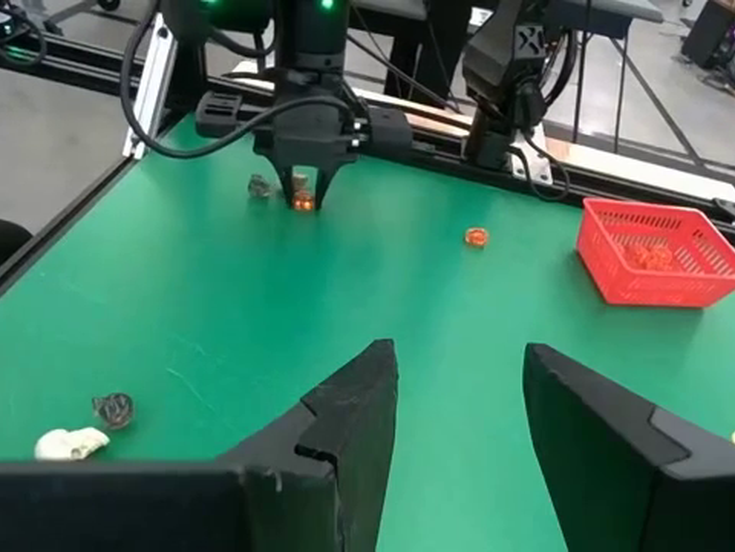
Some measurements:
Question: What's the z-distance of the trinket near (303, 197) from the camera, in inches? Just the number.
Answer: 19.9

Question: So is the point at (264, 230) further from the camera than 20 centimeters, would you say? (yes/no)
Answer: Yes.

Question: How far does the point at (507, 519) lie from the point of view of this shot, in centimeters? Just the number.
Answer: 30.8

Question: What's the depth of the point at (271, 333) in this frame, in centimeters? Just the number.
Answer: 39.3

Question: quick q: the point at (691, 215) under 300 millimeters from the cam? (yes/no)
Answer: No.

